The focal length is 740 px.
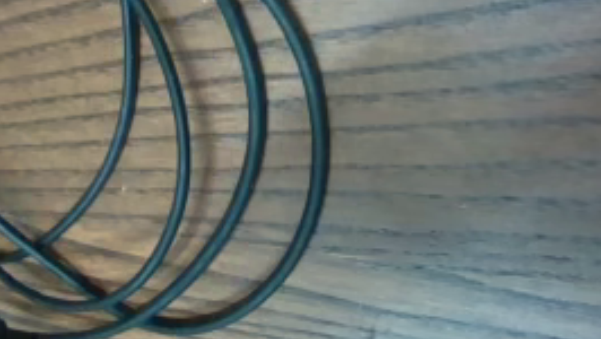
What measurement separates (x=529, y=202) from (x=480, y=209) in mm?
10

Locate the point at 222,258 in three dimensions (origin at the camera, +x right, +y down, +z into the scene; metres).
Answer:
(-0.022, 0.025, 0.203)

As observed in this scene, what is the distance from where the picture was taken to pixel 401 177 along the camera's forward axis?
179 mm

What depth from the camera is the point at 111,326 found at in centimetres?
21.5

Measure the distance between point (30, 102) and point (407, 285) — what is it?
0.396ft

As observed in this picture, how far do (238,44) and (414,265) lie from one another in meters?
0.068

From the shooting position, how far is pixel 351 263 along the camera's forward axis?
189mm

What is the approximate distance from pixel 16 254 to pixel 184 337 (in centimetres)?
6.4

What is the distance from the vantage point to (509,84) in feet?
0.542

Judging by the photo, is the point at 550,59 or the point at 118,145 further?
the point at 118,145

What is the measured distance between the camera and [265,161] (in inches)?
7.49

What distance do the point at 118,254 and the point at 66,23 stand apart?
0.228 ft

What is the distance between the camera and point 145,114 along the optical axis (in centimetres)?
19.9

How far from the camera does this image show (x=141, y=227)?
0.210 metres

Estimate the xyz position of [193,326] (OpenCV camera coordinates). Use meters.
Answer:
(-0.031, 0.045, 0.208)

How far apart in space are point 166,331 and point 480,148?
0.104 metres

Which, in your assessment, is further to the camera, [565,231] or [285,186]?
[285,186]

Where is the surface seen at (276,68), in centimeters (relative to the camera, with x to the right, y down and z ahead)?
(-0.7, -2.4, 18.3)

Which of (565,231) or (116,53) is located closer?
(565,231)

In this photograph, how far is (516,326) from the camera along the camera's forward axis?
17.9 centimetres

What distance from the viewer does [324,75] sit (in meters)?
0.179
